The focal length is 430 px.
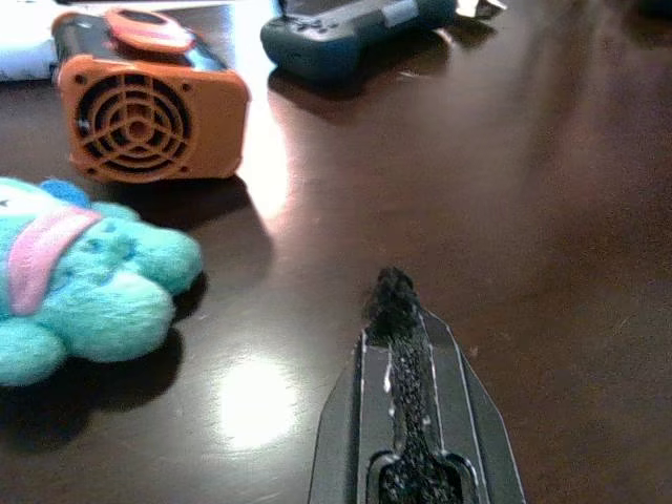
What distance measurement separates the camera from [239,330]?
0.504 feet

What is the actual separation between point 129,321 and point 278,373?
0.163ft

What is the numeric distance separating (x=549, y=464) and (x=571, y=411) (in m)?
0.020

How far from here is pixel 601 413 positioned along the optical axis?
0.130m

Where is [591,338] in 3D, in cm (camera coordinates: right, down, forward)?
(8.9, 3.1, 15.1)

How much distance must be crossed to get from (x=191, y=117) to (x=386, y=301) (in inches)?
5.78

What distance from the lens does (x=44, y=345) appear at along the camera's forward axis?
12.2 centimetres

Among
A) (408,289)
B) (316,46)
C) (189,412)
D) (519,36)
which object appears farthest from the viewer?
(519,36)

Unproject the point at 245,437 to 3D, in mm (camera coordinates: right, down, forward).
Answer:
(-28, 55, 126)

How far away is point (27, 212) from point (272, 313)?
0.088 m

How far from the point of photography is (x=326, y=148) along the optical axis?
0.828 feet

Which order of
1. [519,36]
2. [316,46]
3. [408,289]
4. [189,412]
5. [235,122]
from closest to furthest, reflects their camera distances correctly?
[408,289], [189,412], [235,122], [316,46], [519,36]

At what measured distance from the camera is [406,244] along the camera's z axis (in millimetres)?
189

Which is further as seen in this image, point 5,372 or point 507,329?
point 507,329

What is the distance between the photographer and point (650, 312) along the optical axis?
0.160 metres

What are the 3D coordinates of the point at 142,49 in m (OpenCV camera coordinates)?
(-0.089, -0.090, 0.190)

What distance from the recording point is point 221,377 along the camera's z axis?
140 millimetres

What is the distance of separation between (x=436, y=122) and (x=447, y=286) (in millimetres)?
148

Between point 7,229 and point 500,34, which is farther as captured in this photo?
point 500,34

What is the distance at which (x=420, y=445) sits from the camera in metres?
0.068

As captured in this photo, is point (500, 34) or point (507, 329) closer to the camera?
point (507, 329)

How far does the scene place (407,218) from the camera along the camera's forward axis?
203 millimetres

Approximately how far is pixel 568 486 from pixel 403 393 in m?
0.075
